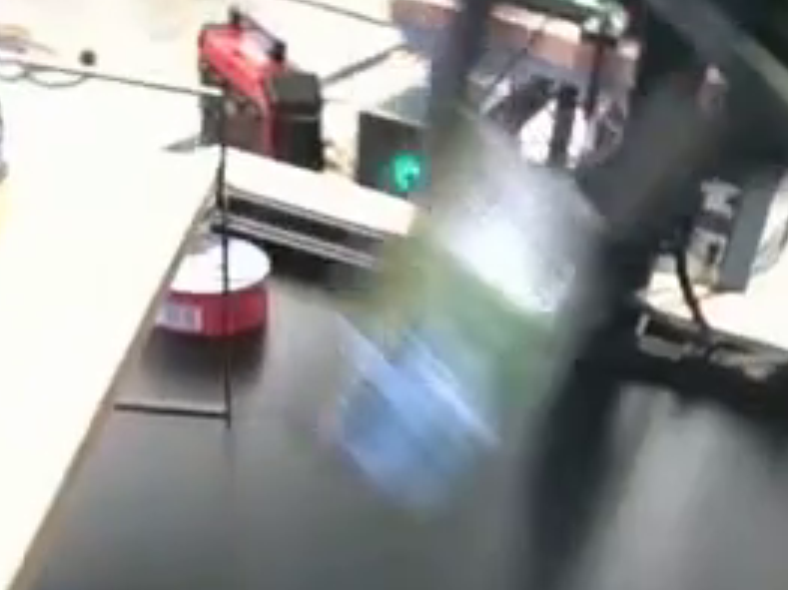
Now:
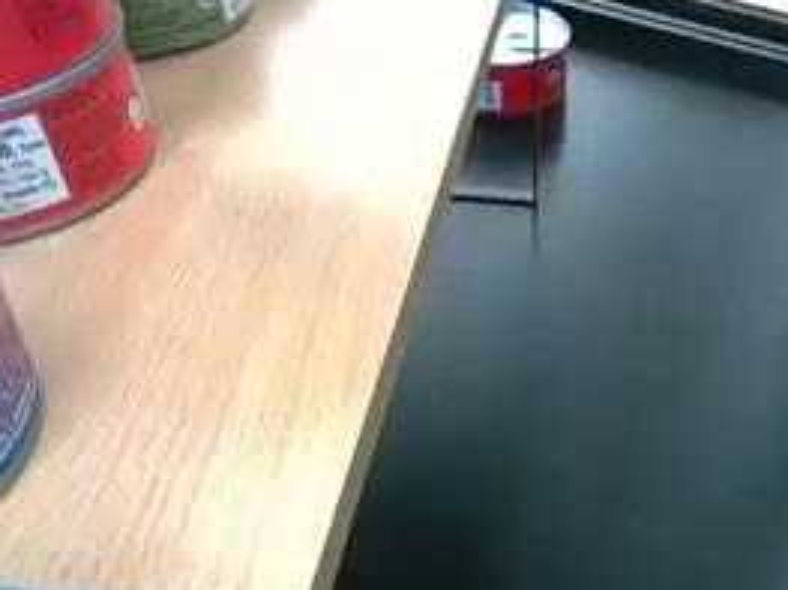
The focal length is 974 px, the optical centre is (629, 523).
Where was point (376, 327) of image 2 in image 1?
[14, 540]
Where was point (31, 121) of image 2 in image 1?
out of view
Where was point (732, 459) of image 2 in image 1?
out of view
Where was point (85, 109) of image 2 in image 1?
out of view
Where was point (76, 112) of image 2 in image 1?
out of view
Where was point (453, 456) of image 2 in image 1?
out of view
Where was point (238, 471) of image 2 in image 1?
out of view
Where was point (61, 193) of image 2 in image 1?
out of view
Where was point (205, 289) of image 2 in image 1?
out of view
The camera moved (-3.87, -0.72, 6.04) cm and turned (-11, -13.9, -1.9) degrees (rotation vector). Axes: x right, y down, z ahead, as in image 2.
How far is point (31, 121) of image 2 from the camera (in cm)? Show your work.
Same point in image 1: out of view, so can't triangulate
Depth ≈ 21.8 cm
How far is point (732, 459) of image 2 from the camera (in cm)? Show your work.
Same point in image 1: out of view, so can't triangulate
Depth ≈ 40.9 cm
